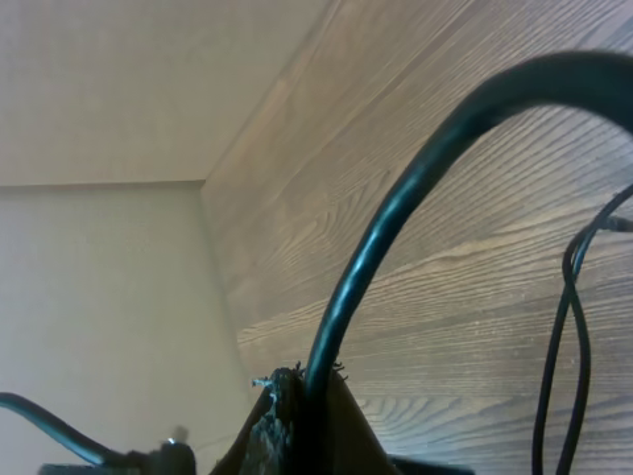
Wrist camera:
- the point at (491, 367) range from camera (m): 0.450
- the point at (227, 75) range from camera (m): 0.683
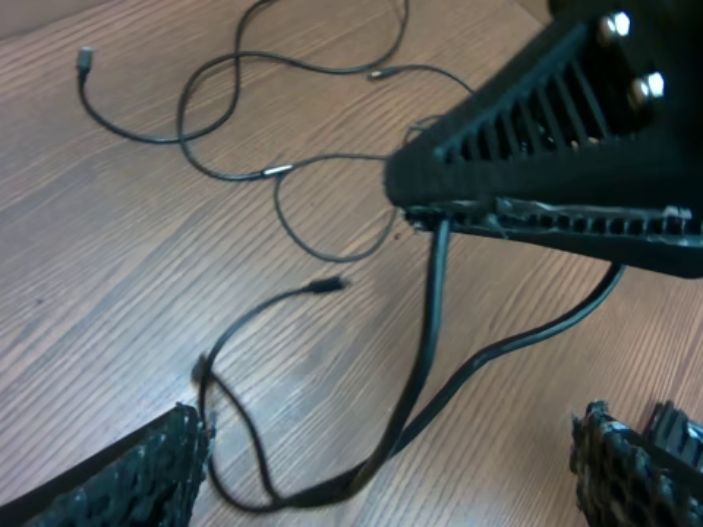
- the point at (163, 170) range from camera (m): 0.475
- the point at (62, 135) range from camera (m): 0.467
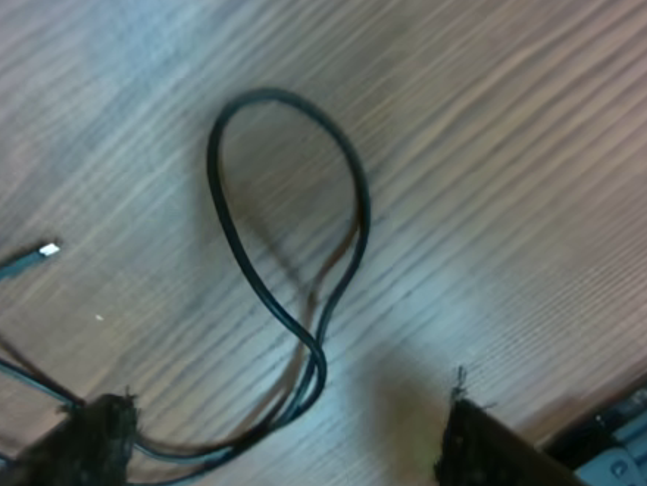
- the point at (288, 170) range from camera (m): 0.215
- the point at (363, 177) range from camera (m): 0.222
